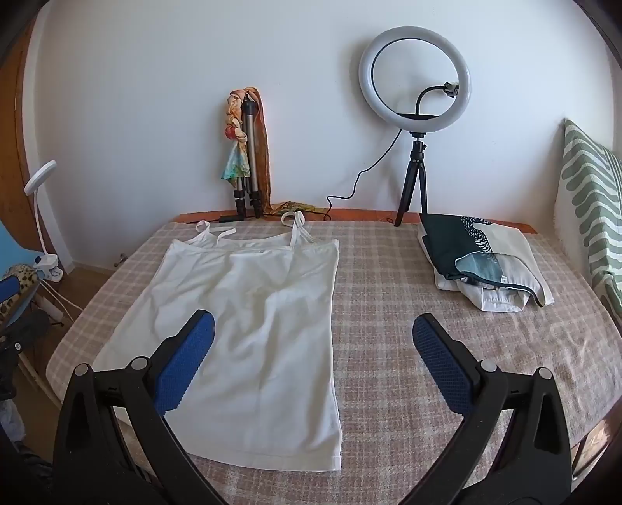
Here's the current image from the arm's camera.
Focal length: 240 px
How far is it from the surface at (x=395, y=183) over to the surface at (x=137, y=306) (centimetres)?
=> 63.6 cm
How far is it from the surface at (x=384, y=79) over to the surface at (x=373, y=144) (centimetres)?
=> 17.0 cm
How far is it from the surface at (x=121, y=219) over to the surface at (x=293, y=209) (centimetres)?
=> 74.8 cm
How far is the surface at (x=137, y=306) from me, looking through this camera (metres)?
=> 0.325 m
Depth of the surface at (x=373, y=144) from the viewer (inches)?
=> 21.2 in
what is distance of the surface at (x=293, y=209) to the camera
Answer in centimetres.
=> 61.9 cm
